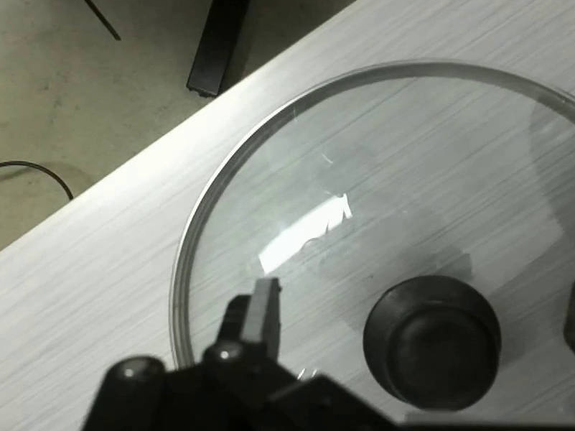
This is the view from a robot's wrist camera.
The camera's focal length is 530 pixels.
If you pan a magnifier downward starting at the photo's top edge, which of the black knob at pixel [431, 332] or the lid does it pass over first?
The lid
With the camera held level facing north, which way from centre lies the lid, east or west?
East
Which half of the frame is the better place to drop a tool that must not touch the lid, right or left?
Left
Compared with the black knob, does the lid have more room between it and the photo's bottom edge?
Yes
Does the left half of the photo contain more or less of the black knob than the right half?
Less
